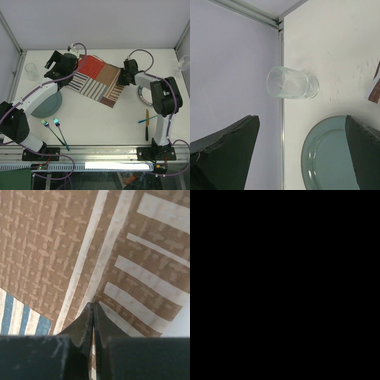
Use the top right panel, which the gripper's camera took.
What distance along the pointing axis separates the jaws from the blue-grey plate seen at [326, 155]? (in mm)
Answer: ~85mm.
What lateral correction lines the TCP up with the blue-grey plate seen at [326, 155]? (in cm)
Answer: 5.8cm to the right.
